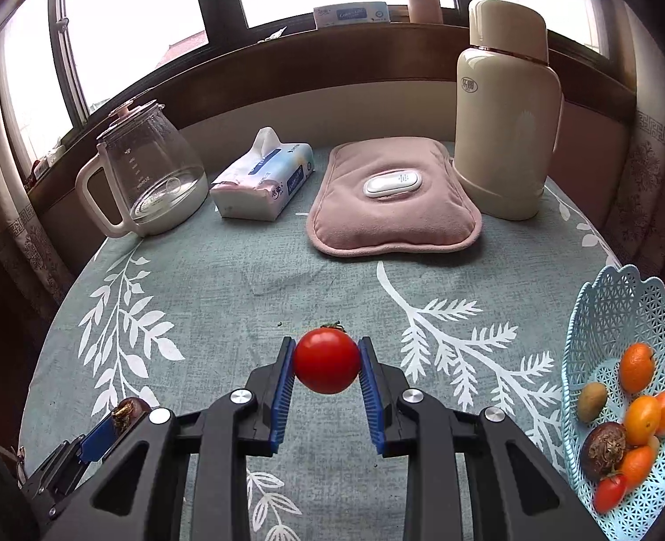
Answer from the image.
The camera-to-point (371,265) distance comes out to 234 mm.
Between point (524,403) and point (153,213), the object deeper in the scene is point (153,213).
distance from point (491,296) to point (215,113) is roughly 527 mm
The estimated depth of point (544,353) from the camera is 153 mm.
